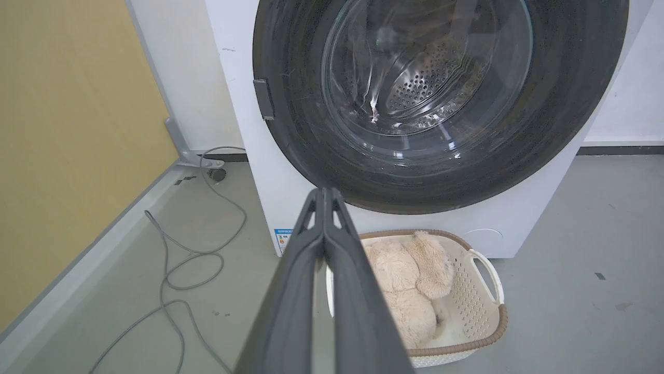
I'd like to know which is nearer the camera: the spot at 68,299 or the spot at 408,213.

spot at 408,213

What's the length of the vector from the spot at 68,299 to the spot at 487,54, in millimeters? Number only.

1126

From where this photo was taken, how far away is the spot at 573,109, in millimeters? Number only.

350

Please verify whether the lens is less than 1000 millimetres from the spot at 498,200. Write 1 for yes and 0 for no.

1

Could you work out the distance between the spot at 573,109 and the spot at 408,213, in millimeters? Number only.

295

